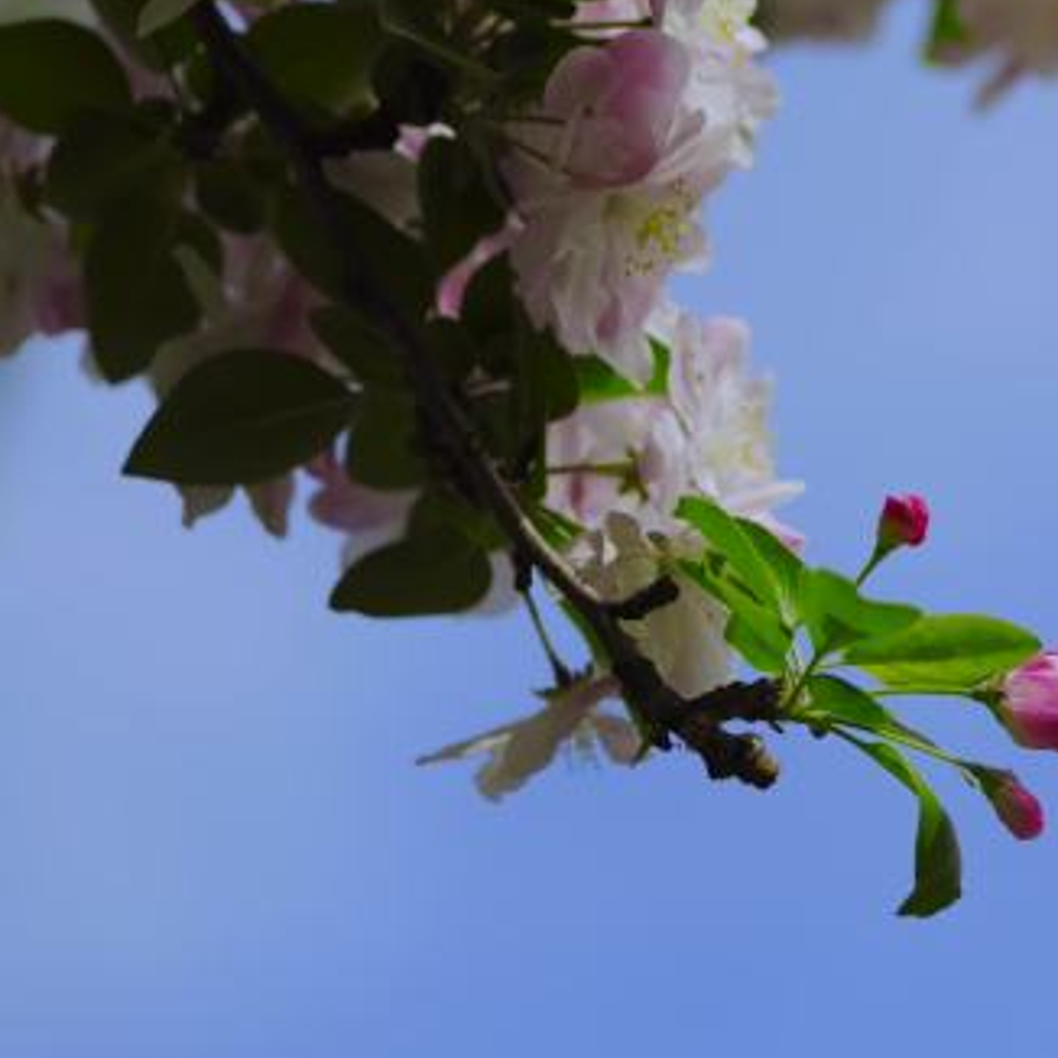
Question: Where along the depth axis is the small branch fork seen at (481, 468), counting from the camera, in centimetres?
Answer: 54.5 cm or so.

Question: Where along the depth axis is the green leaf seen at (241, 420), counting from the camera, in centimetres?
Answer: 59.3 cm or so.

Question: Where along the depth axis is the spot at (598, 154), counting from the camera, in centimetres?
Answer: 54.0 cm or so.

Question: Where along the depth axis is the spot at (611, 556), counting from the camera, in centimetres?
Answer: 55.4 cm or so.

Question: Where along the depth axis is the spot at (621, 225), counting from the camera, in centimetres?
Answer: 55.9 cm or so.

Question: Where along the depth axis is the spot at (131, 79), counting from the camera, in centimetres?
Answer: 62.1 cm or so.

